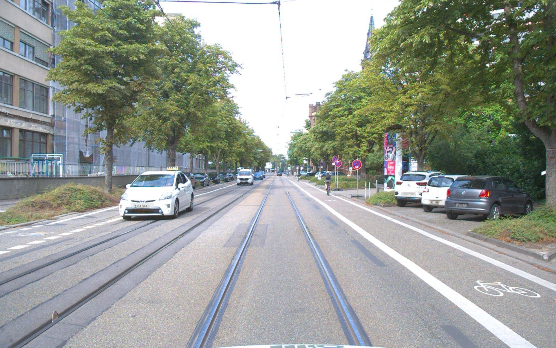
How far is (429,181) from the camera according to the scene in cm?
1909

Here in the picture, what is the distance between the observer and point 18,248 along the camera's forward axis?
31.1ft

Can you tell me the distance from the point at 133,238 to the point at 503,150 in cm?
2353

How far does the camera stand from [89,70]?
21.1 metres

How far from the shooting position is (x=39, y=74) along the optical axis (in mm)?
42320

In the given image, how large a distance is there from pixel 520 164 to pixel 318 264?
20.1m

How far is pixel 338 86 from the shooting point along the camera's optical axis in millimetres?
44322

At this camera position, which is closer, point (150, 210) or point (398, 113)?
point (150, 210)

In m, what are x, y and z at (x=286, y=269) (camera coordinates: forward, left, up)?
(7.22, -0.07, -1.44)

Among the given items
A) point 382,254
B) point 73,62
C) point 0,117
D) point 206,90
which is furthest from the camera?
point 0,117

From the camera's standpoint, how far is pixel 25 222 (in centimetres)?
1462

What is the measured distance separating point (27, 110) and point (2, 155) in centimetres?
528

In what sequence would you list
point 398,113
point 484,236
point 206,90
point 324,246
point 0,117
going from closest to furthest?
point 324,246 < point 484,236 < point 398,113 < point 206,90 < point 0,117

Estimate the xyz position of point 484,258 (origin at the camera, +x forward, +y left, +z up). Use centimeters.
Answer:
(879, -379, -156)

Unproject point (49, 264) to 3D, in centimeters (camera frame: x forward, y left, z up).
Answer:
(778, 388, -147)

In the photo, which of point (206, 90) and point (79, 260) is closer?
point (79, 260)

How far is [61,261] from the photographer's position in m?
7.92

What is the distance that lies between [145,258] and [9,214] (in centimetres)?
1055

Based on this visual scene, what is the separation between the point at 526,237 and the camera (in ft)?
34.0

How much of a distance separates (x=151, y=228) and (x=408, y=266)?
7227mm

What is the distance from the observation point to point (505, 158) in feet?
81.5

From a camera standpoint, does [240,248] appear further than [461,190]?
No

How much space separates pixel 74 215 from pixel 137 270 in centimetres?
1194
